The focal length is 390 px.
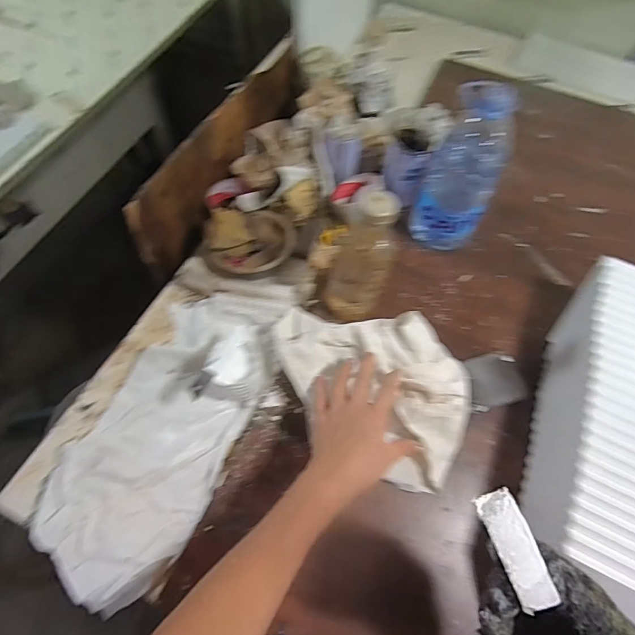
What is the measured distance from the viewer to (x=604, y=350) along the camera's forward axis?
0.46 metres

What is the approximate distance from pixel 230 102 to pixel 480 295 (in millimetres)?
517

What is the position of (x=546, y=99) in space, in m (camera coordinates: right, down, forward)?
(0.520, -0.494, 0.879)

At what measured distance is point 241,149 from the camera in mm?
742

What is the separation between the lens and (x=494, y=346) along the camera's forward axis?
57.6 centimetres

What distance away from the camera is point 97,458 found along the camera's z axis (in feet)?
1.63

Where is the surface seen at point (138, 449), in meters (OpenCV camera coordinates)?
(-0.236, 0.174, 0.510)

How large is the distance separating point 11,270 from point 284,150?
136.0cm

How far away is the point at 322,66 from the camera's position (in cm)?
72.3

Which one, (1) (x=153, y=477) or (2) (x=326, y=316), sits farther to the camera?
(2) (x=326, y=316)

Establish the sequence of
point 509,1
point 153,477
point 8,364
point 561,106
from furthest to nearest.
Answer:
1. point 8,364
2. point 509,1
3. point 561,106
4. point 153,477

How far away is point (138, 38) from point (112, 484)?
1088 mm

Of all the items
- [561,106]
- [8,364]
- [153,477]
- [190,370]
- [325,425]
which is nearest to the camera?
[325,425]

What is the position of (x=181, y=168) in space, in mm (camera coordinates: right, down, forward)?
(-207, -226, 588)

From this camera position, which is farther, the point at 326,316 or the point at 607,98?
the point at 607,98

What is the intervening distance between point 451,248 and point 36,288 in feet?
5.65

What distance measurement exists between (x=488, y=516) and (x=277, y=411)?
30.5 centimetres

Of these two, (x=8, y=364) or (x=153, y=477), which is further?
(x=8, y=364)

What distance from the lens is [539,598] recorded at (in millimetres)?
259

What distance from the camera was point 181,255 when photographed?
2.271 ft

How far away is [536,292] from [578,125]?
435 mm

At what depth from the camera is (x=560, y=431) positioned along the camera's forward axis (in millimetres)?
455

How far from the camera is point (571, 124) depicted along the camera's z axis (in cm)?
80.2
